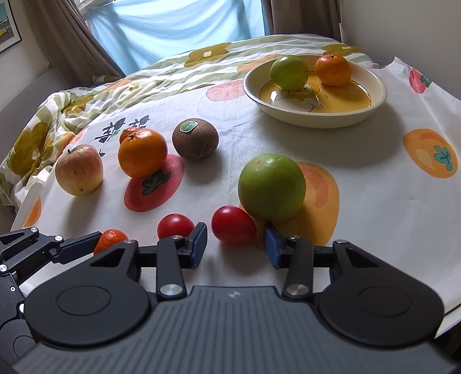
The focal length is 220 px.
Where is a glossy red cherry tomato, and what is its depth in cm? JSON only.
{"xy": [232, 225], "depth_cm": 14.8}
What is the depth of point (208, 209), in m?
0.20
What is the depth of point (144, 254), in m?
0.09
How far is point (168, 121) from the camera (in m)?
0.32
